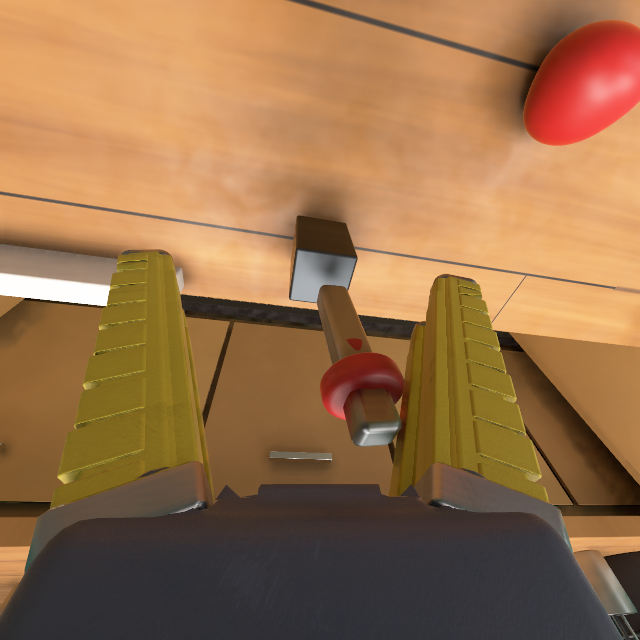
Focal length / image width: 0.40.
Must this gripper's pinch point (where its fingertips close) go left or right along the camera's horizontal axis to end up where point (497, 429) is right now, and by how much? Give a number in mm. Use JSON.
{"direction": "right", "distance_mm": 51}

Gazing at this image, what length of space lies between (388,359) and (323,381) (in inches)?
1.11

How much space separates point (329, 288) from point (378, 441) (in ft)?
0.292

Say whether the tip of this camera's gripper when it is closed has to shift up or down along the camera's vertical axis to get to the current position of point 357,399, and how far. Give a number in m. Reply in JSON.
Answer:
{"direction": "down", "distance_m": 0.041}

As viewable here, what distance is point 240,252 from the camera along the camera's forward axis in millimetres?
235

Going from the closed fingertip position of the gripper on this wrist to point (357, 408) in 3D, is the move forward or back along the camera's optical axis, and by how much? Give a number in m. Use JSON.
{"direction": "back", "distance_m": 0.040}

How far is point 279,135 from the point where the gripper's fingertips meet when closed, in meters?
0.119

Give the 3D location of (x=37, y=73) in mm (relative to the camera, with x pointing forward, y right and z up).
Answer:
(160, -160, 140)

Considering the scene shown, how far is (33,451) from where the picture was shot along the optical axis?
0.723 meters

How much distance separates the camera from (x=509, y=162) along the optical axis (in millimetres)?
203

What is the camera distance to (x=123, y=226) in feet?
0.711

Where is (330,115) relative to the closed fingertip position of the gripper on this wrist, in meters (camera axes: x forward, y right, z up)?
(0.033, 0.013, 0.120)

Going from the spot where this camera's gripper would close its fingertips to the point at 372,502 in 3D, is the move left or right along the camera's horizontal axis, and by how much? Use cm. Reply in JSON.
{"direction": "right", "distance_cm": 1.7}

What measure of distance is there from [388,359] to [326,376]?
26mm

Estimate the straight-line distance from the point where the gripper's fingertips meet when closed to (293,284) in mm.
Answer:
45

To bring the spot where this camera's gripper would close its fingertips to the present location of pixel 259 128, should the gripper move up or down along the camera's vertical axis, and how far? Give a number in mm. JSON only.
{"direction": "up", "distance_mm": 113}

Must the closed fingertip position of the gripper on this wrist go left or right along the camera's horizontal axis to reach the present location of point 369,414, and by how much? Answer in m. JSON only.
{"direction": "right", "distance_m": 0.025}

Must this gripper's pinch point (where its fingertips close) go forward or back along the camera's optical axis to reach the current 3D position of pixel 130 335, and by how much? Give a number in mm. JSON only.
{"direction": "back", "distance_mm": 66}

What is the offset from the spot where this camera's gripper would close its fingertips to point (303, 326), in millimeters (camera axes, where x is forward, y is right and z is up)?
(1262, -76, -43)

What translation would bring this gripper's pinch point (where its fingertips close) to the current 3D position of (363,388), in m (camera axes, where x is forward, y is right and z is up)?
(-0.034, 0.024, -0.038)
